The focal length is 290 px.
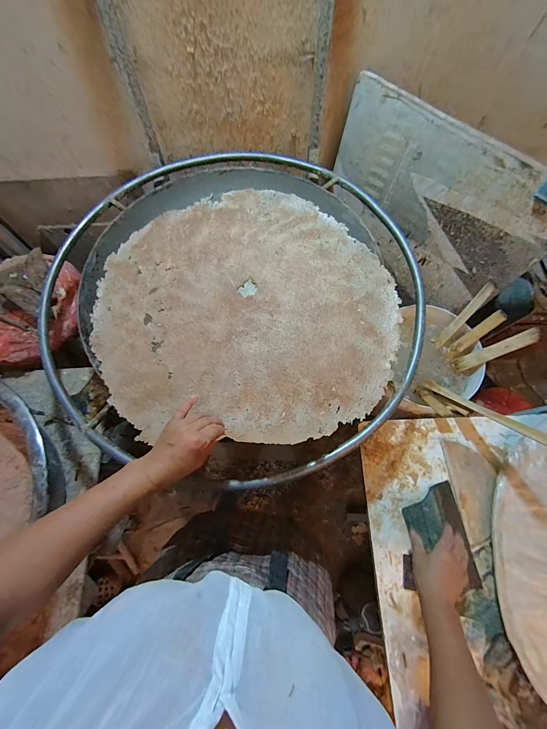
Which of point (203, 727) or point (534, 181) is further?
point (534, 181)

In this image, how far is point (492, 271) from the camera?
77.5cm

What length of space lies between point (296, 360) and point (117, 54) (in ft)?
2.49

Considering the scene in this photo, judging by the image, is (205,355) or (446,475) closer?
(205,355)

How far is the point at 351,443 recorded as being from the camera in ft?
1.69

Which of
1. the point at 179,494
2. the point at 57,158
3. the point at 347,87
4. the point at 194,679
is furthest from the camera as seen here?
the point at 179,494

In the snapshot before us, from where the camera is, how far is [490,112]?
0.84m

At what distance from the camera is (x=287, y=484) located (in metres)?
1.30

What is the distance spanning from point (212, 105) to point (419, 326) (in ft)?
2.53

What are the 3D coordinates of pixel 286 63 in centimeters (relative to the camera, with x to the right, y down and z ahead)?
(3.0, -71.5, 69.2)

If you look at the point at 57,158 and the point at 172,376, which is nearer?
the point at 172,376

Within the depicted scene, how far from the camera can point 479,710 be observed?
332 millimetres

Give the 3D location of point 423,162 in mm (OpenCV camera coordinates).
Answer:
(374, -503, 726)

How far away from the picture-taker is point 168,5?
59.9 cm

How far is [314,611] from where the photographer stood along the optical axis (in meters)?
0.51

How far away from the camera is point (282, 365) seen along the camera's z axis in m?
0.56

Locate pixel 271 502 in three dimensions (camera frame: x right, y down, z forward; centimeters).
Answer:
(-0.8, 58.3, 123.4)

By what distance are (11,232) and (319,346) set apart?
119.5 centimetres

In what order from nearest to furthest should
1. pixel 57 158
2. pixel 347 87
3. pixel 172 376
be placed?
pixel 172 376
pixel 347 87
pixel 57 158

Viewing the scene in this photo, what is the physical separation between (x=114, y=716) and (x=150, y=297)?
0.58 m

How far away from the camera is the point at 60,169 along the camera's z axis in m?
0.99

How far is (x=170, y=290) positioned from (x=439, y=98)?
0.87m

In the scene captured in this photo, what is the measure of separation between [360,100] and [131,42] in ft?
1.75
